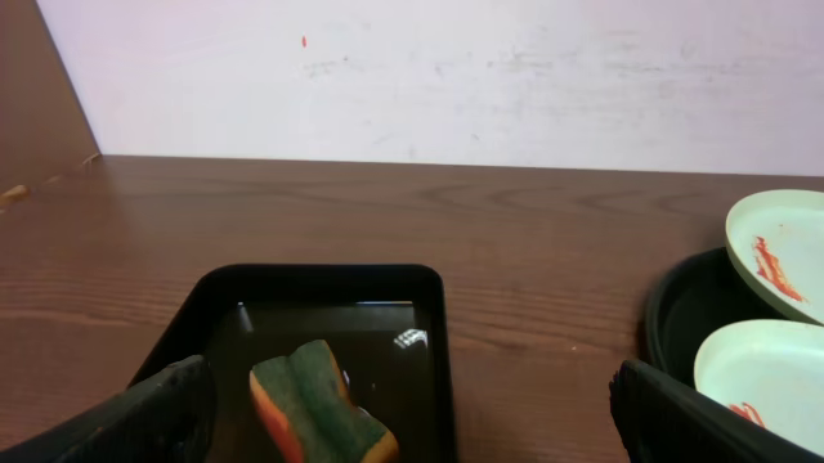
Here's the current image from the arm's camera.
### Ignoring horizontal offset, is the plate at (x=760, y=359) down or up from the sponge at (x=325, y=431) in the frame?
up

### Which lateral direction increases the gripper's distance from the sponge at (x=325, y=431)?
right

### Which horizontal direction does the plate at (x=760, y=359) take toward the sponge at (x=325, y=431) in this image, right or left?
left

